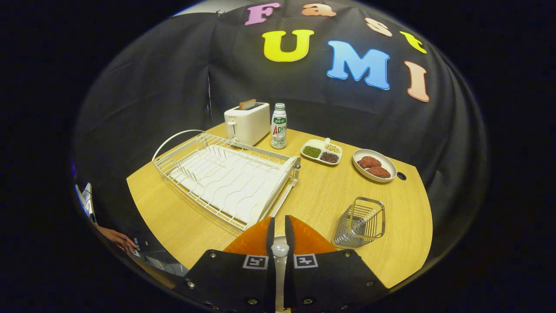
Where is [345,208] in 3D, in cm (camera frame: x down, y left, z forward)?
(13.6, -16.4, 32.7)

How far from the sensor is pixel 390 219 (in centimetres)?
27.5

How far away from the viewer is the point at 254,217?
0.742ft

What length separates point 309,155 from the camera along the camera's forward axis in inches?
20.10

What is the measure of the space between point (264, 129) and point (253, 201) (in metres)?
0.381

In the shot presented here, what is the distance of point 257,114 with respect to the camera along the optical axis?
0.506m

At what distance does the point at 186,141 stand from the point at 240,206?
0.508 meters

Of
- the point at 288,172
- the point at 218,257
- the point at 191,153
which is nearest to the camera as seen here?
the point at 218,257

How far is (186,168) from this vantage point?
410 millimetres

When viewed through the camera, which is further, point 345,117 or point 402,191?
point 345,117

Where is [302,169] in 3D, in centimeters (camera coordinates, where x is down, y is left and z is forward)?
(2.8, -6.6, 45.7)

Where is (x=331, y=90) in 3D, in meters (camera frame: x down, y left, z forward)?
(-0.421, -0.252, 0.609)

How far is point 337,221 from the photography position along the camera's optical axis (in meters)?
0.293

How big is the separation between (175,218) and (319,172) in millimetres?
449

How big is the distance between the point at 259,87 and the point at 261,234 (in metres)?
0.852

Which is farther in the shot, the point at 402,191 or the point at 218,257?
the point at 402,191

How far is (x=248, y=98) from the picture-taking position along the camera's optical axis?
79.1 cm

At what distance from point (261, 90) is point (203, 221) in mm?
793

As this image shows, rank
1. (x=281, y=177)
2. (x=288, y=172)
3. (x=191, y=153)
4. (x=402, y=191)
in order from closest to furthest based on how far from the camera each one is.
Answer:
1. (x=281, y=177)
2. (x=288, y=172)
3. (x=402, y=191)
4. (x=191, y=153)

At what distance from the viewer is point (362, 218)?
0.258 metres

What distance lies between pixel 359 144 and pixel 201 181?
78.6cm

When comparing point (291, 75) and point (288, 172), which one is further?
point (291, 75)

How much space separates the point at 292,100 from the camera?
0.715m
